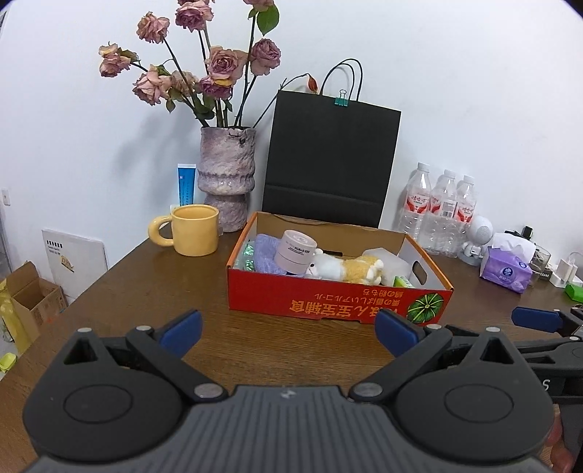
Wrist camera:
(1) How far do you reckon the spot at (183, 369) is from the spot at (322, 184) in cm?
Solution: 51.6 cm
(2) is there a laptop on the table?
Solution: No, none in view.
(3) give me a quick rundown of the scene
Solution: A dark brown table against a white wall holds an open red box with assorted items in it, a mug, a vase of dusty pink flowers and a tall black bag. Clear bottles and a purple tissue pack sit toward the right. Black gripper parts with blue pads fill the bottom of the view.
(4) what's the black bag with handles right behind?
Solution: It's standing right behind the open red box.
